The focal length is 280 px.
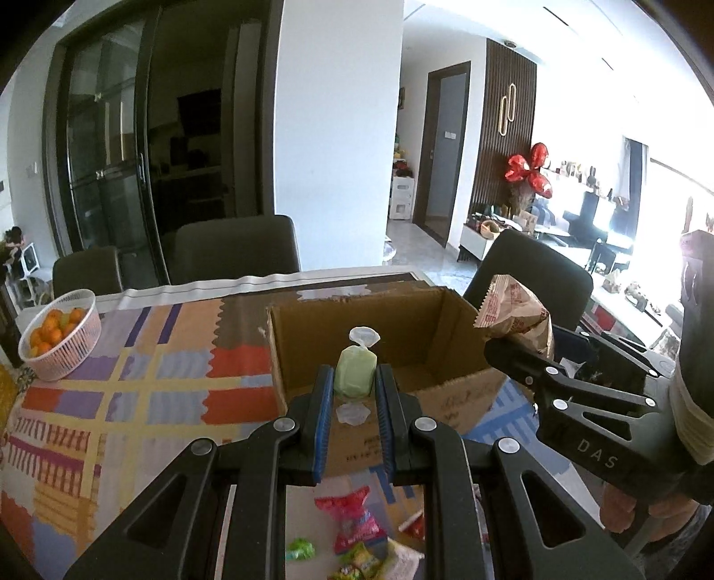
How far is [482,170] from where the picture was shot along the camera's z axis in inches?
80.67

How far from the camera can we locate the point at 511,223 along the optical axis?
6.876 feet

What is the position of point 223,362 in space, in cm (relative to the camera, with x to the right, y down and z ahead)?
(-20.3, 9.5, 38.9)

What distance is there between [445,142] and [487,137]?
2.722 feet

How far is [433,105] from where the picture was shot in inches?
99.76

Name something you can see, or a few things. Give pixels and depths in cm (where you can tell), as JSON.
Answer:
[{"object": "open cardboard box", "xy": [358, 321]}, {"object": "patterned tablecloth", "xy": [134, 393], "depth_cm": 30.6}, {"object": "biscuit packet", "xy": [513, 312]}, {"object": "small pale green wrapped sweet", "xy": [354, 371], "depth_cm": 11.7}]

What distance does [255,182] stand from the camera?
145.3cm

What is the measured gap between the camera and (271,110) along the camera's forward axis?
1024 millimetres

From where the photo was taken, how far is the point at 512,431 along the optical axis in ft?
1.005

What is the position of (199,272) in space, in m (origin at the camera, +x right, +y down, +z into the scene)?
(-0.413, -0.079, 0.649)

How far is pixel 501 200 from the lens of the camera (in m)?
2.196

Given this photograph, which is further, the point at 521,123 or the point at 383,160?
the point at 521,123

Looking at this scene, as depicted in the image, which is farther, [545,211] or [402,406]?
[545,211]

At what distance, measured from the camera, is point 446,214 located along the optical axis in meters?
2.842

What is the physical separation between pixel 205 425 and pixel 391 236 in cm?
276.6

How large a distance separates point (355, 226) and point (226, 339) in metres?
1.131

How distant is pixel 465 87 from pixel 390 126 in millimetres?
1573

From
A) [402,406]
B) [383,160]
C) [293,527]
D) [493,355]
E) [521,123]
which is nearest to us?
[402,406]
